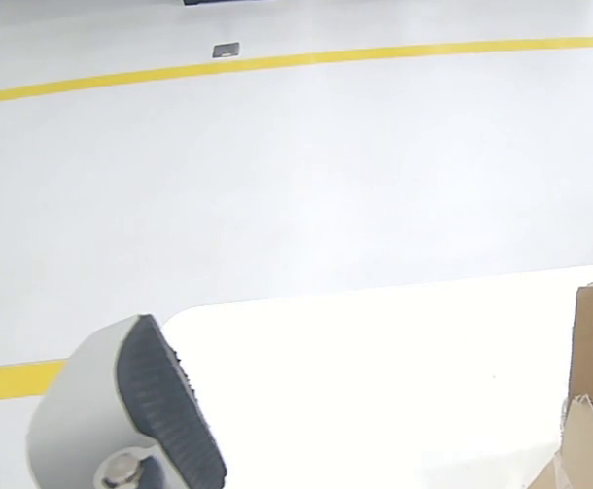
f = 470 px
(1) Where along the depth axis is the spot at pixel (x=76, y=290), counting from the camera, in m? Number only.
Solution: 1.54
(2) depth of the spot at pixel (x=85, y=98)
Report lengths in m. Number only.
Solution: 2.27
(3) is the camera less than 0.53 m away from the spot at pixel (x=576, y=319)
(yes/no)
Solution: Yes.
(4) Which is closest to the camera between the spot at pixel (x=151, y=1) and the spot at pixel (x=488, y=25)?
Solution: spot at pixel (x=488, y=25)
